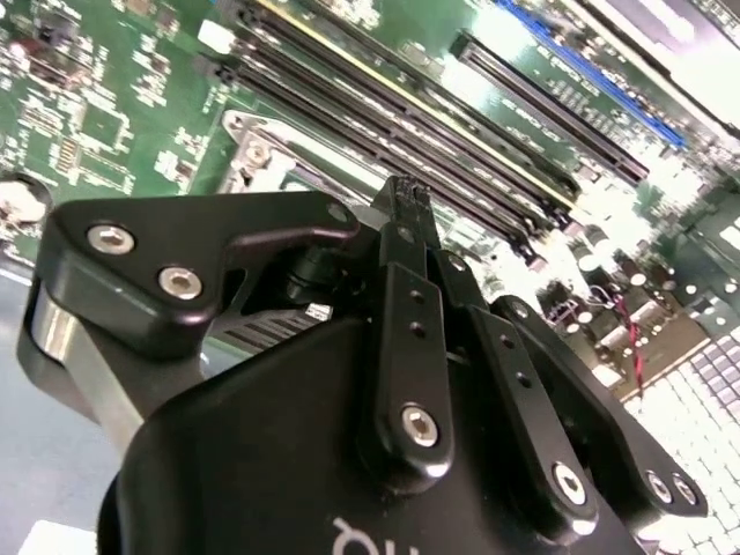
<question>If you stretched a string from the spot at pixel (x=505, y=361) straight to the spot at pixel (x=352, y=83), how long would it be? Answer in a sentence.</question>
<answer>The Euclidean distance from the spot at pixel (x=505, y=361) to the spot at pixel (x=352, y=83) measures 11.9 cm.</answer>
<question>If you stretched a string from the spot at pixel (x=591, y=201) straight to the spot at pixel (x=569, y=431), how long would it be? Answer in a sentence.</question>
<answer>The Euclidean distance from the spot at pixel (x=591, y=201) to the spot at pixel (x=569, y=431) measures 12.5 cm.</answer>
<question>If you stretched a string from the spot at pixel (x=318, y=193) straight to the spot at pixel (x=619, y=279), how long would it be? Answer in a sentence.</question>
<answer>The Euclidean distance from the spot at pixel (x=318, y=193) to the spot at pixel (x=619, y=279) measures 16.6 cm.</answer>
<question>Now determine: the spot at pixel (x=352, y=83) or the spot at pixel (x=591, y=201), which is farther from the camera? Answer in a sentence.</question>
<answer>Depth comparison of the spot at pixel (x=352, y=83) and the spot at pixel (x=591, y=201): the farther is the spot at pixel (x=591, y=201).</answer>
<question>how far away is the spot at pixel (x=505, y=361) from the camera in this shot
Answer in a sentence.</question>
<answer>Measured from the camera, the spot at pixel (x=505, y=361) is 9.1 cm away.</answer>
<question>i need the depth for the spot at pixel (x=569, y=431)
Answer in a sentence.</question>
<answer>Looking through the camera, the spot at pixel (x=569, y=431) is about 10.2 cm away.</answer>
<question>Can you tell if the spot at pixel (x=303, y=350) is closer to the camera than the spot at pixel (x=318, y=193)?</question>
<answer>Yes.</answer>
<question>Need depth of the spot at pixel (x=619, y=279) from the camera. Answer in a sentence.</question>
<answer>The camera is separated from the spot at pixel (x=619, y=279) by 21.7 cm.</answer>
